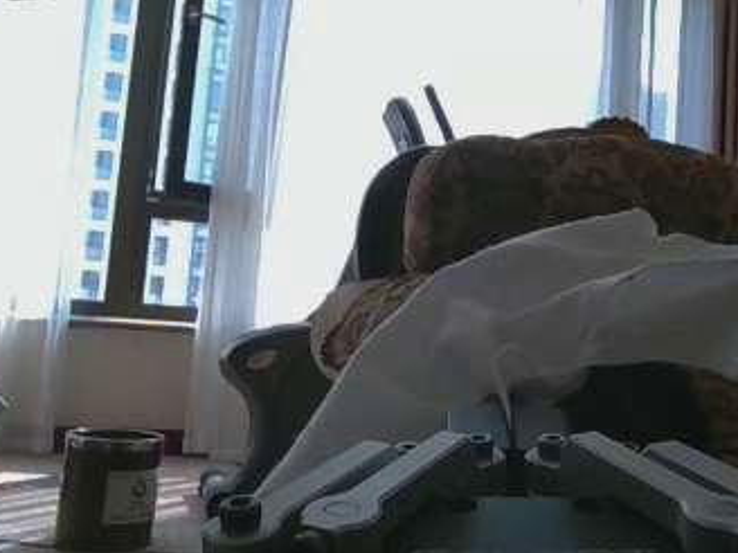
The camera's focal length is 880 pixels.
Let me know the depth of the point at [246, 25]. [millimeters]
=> 3288 millimeters from the camera.
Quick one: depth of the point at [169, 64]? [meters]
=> Somewhere near 3.397 meters.
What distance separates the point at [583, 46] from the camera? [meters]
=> Its depth is about 3.584 meters.
